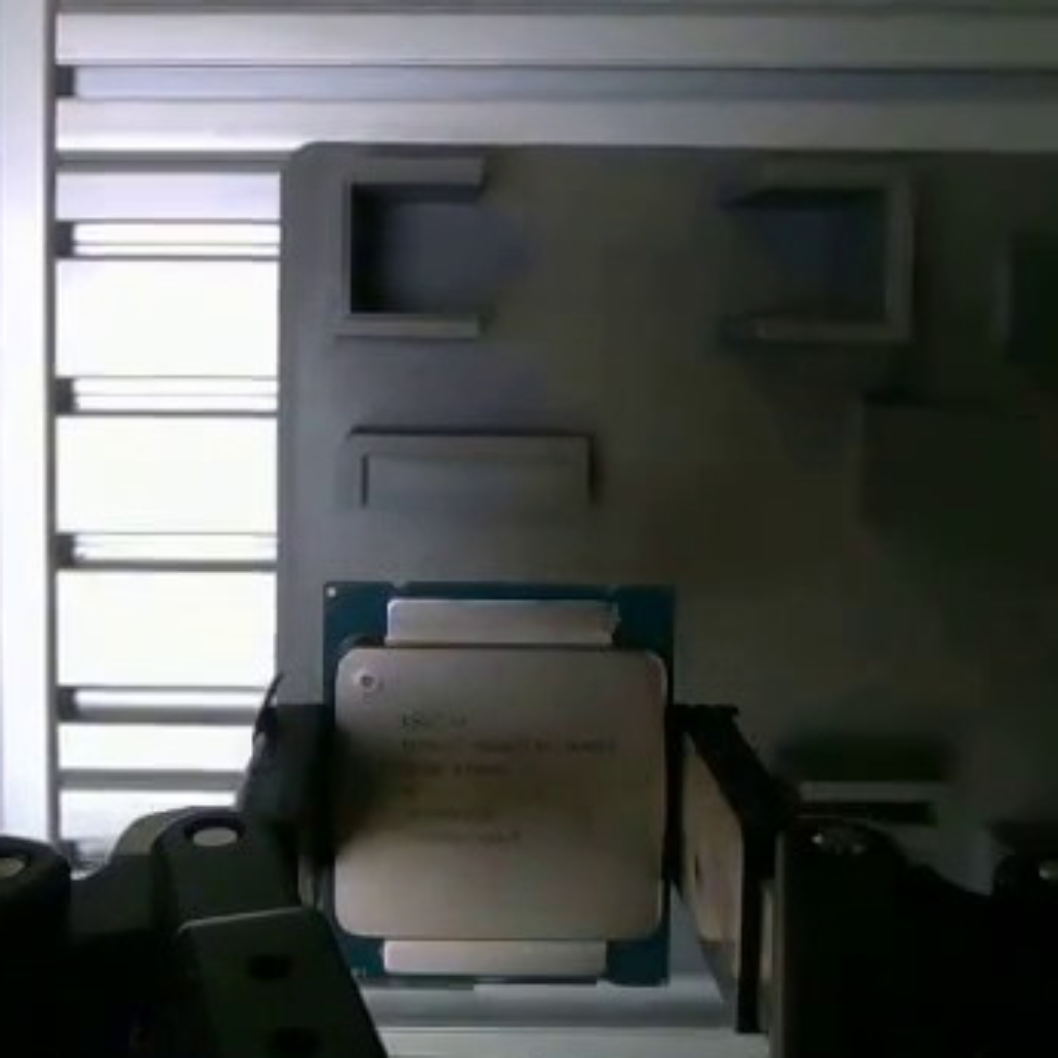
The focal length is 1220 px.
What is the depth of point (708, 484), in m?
0.300
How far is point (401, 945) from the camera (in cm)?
15.6
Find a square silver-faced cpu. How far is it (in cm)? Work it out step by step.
Position in the image: (499, 776)
Endpoints: (336, 808), (665, 808)
Apparent size = 665 - 336 = 329 px
Physical size ≈ 4.2 cm
Distance from the camera = focal length * physical size / apparent size = 1220 * 4.2 / 329 = 15.6 cm
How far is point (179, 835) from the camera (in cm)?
11.8
